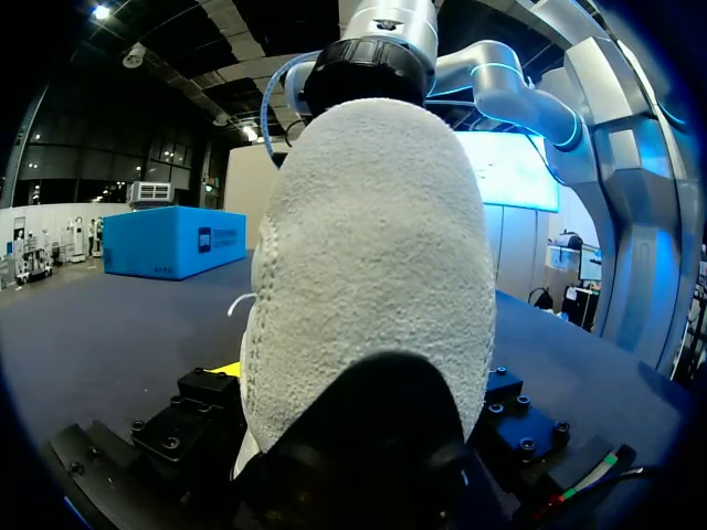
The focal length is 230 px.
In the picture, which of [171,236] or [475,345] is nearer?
[475,345]

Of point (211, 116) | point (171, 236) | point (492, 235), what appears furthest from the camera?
point (211, 116)

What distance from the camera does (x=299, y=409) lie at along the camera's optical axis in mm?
51

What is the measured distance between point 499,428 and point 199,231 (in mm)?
544

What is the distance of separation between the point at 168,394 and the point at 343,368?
0.130m

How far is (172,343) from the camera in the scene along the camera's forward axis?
0.499ft

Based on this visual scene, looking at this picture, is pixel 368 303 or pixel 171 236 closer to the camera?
pixel 368 303

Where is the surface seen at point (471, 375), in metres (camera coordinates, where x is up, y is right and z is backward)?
(-0.029, 0.033, -0.054)

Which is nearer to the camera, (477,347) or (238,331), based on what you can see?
(477,347)

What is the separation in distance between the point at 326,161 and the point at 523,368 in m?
0.207

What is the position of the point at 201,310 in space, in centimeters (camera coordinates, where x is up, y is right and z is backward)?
(-4.9, -18.1, -23.7)

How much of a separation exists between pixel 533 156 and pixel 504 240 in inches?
41.27

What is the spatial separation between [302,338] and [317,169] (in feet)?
0.144

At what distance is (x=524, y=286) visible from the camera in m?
2.199

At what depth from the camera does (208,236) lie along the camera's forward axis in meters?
0.459

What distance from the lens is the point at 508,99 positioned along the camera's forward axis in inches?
10.92

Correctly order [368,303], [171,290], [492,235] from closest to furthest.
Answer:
[368,303] → [171,290] → [492,235]

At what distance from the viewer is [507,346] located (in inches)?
7.37

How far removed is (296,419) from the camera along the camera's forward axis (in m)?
0.051

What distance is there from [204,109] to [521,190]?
21.703ft

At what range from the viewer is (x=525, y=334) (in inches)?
8.30

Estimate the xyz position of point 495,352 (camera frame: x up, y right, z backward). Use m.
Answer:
(-0.076, 0.133, -0.177)

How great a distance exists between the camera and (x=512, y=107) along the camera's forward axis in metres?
0.290
